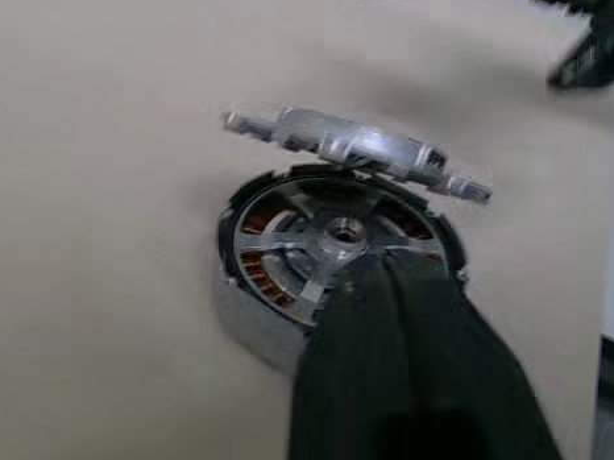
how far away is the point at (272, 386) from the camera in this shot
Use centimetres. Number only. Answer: 15.6
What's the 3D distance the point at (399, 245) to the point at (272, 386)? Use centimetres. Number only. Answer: 6.0
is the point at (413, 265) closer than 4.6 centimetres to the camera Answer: No.
